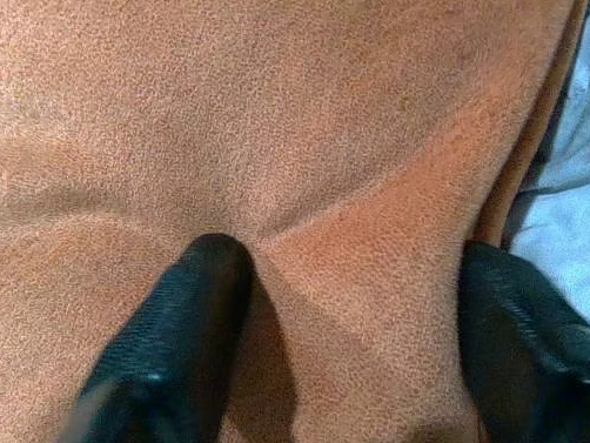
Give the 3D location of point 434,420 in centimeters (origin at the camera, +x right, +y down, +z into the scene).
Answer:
(2.4, 3.5, 8.2)

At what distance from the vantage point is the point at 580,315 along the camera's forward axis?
6.9 cm

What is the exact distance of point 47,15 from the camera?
10.8cm

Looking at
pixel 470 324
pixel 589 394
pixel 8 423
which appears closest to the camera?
pixel 589 394

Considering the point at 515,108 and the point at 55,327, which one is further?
the point at 55,327

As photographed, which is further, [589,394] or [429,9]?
[429,9]

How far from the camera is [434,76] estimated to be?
0.293 ft

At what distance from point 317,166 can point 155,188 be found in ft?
0.122

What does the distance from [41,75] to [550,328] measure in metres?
0.113

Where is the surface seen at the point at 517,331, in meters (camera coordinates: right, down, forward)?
(0.033, 0.016, 0.068)

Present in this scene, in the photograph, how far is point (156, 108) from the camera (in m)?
0.103

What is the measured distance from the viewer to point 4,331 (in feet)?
0.359

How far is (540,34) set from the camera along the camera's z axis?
8.8 centimetres

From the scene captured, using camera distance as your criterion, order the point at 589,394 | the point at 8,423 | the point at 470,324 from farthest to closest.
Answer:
the point at 8,423 → the point at 470,324 → the point at 589,394

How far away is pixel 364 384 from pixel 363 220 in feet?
0.100

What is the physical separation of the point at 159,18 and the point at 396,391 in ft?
0.289

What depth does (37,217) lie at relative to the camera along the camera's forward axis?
0.370 ft

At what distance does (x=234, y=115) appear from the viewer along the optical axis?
100 millimetres

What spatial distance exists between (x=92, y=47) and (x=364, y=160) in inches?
2.54

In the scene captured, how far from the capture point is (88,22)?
10.5 cm

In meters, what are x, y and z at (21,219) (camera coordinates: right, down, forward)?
(-0.064, -0.001, 0.113)

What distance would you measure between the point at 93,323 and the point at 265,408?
4.2cm
